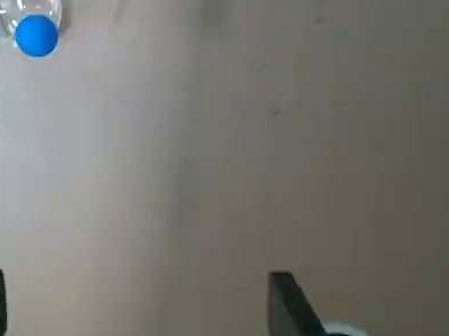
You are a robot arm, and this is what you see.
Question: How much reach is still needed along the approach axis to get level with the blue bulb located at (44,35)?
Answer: 28.2cm

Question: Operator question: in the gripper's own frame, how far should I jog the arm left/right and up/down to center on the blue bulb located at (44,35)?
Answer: 10.7cm left and 10.4cm up

